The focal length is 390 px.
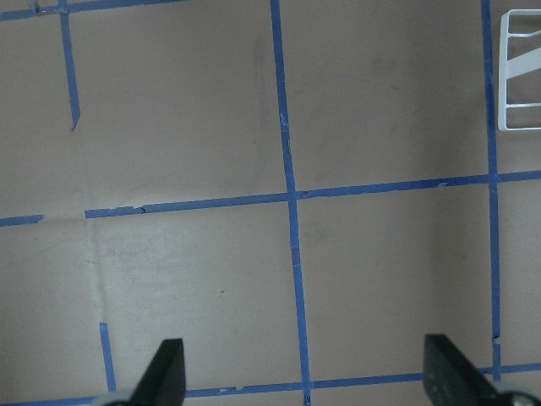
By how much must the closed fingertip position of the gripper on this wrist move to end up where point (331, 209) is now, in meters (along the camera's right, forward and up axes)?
(0.060, 0.312, 0.050)

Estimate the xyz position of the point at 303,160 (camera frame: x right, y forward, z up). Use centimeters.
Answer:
(3.8, 46.7, 5.1)

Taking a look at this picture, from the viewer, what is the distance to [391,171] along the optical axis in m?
0.466

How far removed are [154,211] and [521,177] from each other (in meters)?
0.440

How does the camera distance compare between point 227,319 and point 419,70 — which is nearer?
point 419,70

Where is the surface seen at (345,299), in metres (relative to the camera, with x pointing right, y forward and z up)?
(0.090, 0.484, -0.118)

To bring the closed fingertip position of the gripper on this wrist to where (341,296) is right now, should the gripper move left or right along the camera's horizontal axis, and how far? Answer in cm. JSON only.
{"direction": "right", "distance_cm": 7.3}

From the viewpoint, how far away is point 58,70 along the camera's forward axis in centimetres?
46.1

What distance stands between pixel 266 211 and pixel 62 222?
0.822 feet

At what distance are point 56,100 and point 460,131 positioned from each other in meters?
0.478

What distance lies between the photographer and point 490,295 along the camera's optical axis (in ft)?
1.576

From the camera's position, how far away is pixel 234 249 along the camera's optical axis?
48.0 centimetres

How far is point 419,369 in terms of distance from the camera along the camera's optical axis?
491mm

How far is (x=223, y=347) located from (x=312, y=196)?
0.718 ft

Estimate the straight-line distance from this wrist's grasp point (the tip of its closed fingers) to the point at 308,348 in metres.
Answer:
0.355

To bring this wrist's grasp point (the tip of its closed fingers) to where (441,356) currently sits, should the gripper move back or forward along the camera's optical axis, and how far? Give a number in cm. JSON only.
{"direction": "back", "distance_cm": 3.1}

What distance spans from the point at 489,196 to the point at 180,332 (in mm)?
411

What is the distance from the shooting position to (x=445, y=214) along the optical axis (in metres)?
0.471

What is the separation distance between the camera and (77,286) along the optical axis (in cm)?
48.8

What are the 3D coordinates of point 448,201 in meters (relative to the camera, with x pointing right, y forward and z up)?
(0.210, 0.469, 0.002)

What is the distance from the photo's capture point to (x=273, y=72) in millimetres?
457

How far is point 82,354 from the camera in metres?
0.498

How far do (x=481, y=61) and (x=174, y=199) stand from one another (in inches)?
15.46

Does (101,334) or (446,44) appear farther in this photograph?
(101,334)

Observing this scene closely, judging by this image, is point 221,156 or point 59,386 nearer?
point 221,156
